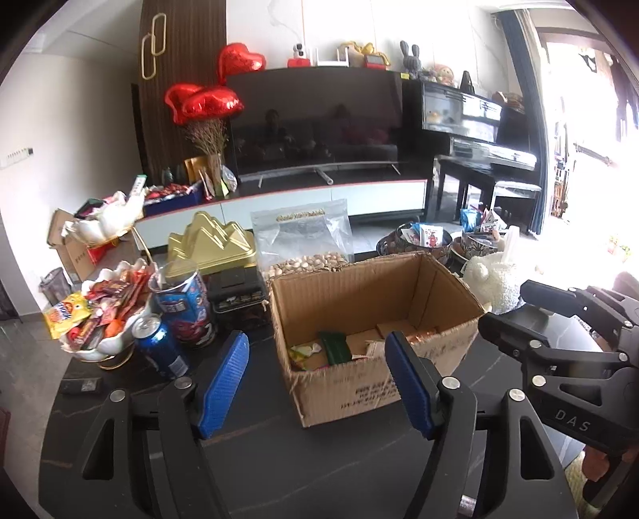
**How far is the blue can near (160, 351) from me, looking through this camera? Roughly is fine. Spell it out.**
three hundred millimetres

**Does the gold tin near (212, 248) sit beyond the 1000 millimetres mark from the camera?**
no

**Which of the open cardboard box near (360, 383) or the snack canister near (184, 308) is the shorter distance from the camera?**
the open cardboard box

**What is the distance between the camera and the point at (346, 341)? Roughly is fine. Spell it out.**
three hundred ninety-seven millimetres

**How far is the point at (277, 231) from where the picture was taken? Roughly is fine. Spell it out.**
four hundred ninety-nine millimetres

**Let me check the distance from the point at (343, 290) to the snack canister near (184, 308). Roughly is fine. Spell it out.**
two hundred fifty-four millimetres

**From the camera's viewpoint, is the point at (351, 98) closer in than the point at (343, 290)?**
no

